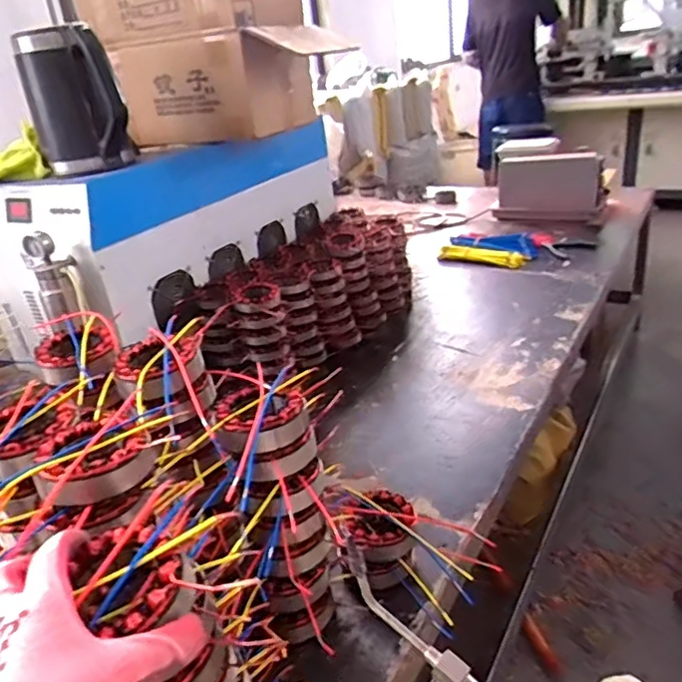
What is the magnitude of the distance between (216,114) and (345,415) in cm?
60.5

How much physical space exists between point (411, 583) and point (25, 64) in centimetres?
94.0

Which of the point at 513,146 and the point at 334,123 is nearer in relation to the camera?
the point at 513,146

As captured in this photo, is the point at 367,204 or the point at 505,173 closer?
the point at 505,173

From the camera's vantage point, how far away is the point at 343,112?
8.627 feet

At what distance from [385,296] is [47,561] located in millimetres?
1017

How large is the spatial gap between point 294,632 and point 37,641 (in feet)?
1.16

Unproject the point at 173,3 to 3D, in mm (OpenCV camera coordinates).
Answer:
(-291, -589, 1024)

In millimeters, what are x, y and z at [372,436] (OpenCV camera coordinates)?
(50, 151, 931)

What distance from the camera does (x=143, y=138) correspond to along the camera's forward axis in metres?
1.18

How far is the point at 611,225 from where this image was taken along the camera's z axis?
1.66 m

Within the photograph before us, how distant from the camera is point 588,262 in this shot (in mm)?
1422

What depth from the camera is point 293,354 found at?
3.597ft

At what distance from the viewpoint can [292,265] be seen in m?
1.22

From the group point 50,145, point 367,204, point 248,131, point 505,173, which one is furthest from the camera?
point 367,204

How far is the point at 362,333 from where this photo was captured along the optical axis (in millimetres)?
1246

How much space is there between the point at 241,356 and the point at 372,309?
32.5 centimetres

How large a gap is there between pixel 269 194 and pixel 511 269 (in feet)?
2.03

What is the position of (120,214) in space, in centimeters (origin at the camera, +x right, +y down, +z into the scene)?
(-36.9, -21.1, 98.2)

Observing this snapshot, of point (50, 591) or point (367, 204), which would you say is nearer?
point (50, 591)

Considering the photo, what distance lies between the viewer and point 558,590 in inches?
48.96

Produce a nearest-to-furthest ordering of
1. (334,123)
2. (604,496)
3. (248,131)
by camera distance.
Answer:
(248,131)
(604,496)
(334,123)

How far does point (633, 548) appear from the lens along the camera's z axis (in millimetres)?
1314
